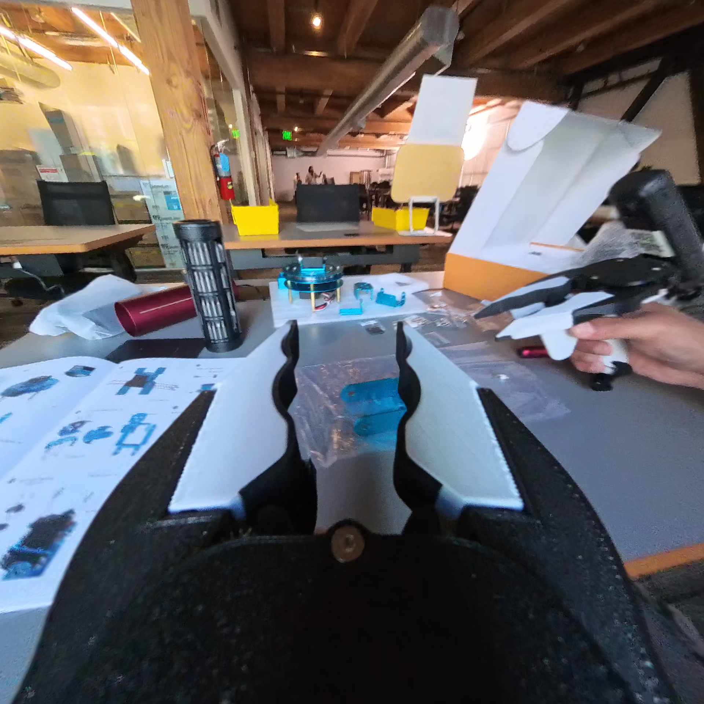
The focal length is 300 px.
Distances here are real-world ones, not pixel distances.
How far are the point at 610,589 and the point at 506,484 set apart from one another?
0.069 feet

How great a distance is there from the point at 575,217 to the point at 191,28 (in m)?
2.794

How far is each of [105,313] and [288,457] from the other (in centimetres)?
56.3

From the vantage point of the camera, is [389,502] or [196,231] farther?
[196,231]

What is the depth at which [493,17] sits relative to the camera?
466.2 cm

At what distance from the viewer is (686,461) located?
27.1 centimetres

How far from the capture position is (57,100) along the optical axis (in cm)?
308.5

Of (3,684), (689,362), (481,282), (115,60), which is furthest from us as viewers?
(115,60)

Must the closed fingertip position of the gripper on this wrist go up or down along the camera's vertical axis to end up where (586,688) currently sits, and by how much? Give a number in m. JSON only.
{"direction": "down", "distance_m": 0.057}

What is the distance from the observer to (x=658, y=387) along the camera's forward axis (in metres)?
0.370

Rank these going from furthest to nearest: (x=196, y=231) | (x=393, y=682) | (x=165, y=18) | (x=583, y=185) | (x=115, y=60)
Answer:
(x=115, y=60)
(x=165, y=18)
(x=583, y=185)
(x=196, y=231)
(x=393, y=682)

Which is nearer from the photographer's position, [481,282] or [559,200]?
[481,282]

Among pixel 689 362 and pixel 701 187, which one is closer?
pixel 689 362

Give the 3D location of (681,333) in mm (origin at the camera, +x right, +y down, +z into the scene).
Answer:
(305, -17, 273)

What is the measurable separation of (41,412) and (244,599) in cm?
40.7

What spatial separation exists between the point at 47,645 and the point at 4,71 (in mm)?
5311

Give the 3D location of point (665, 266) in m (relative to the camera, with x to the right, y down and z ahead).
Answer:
(0.282, -0.077, 0.266)

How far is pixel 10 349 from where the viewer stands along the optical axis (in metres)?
0.449

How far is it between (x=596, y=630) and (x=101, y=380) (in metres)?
0.472

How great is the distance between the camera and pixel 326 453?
0.915ft

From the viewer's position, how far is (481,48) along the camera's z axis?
489.3 cm

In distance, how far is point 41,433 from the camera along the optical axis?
0.947ft

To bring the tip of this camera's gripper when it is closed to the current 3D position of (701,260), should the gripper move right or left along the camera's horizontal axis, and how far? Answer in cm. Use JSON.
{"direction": "right", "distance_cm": 31.0}

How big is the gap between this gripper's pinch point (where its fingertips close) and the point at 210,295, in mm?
326

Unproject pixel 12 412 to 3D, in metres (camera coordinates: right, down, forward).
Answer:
(-0.350, 0.062, 0.304)

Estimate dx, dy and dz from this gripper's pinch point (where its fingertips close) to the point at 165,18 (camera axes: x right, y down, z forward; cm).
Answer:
(-115.9, -205.7, 168.0)

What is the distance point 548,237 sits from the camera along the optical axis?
2.615ft
